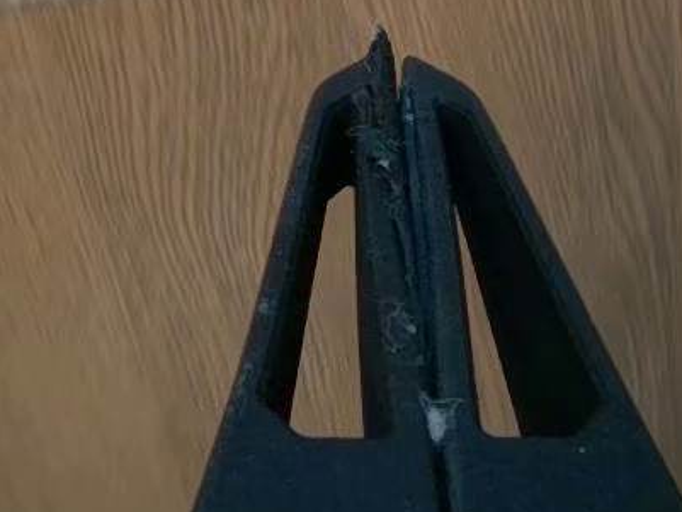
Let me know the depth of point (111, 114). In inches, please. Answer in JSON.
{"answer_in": 19.2}

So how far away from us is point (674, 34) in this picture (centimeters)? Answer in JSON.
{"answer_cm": 45.1}

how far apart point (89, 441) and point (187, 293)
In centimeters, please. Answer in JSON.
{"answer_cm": 11.6}

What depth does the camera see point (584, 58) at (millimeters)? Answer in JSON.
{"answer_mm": 458}

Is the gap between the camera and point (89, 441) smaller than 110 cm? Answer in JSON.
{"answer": true}

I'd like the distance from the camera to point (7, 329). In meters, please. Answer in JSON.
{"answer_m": 0.559}

